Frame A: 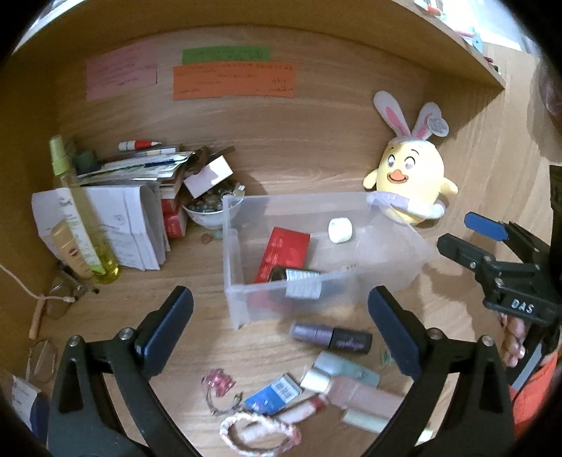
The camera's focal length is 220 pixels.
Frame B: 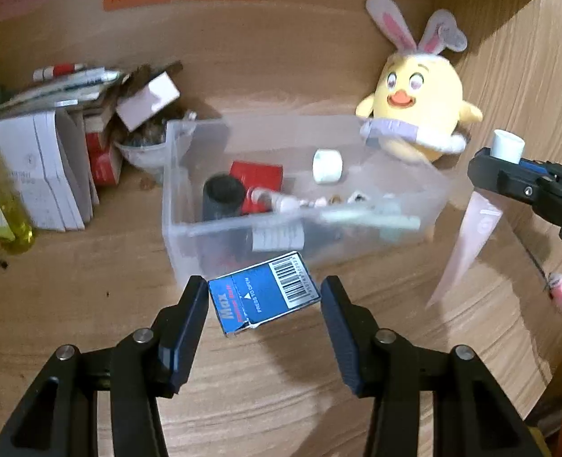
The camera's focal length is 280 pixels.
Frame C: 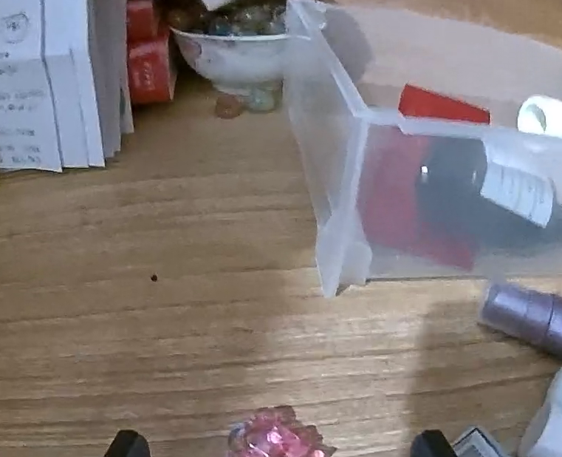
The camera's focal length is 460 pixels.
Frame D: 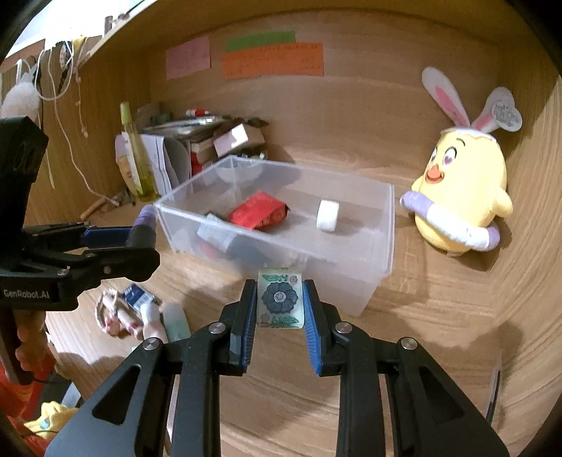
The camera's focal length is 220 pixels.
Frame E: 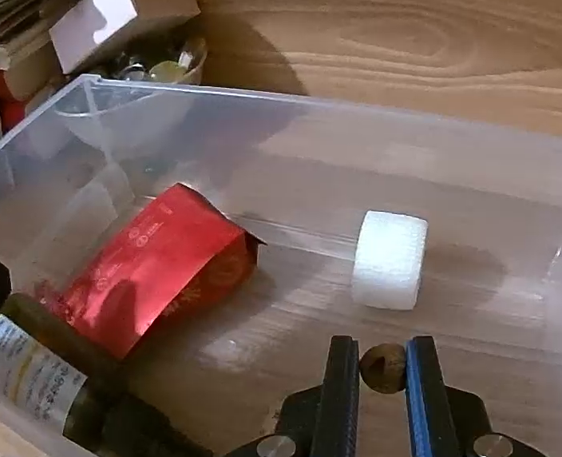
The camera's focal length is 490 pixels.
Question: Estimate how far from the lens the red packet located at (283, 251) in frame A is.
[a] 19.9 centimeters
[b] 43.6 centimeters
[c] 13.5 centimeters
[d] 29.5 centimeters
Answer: d

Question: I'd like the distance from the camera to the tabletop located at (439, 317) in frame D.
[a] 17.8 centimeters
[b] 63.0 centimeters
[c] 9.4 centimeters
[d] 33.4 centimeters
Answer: a

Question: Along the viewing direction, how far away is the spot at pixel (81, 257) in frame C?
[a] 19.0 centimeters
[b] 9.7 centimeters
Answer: a

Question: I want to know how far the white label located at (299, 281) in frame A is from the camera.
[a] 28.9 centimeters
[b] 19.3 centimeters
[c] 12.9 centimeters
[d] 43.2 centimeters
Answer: b

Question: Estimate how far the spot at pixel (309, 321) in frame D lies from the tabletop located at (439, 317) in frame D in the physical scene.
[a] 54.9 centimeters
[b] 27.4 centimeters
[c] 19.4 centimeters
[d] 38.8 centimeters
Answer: c

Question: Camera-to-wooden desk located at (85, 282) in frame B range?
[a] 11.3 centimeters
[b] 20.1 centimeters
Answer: b

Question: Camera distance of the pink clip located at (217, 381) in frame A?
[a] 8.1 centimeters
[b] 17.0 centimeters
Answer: b

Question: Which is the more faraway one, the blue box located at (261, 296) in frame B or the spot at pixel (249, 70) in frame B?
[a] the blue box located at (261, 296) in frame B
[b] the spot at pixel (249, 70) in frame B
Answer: b

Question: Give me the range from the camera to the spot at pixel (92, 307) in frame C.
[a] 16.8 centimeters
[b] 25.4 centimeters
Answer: a

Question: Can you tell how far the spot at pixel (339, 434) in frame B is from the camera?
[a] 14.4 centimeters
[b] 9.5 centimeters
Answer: a

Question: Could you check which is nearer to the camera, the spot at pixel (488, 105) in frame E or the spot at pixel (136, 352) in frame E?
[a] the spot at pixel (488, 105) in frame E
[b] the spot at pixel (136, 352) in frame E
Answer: b

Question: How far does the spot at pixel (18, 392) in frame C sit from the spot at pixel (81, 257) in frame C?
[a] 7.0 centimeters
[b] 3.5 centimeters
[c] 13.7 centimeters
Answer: a

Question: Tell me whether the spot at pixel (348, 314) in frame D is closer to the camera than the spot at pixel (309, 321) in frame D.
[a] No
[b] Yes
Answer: a

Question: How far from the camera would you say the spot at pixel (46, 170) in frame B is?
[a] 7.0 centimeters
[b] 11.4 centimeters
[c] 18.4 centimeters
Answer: c

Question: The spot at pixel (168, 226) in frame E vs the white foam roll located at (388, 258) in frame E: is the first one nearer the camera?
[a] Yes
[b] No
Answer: b

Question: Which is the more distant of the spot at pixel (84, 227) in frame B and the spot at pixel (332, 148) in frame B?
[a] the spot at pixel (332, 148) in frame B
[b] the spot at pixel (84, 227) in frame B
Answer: a

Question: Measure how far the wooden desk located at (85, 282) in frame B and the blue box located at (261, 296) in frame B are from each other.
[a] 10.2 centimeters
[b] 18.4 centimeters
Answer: b

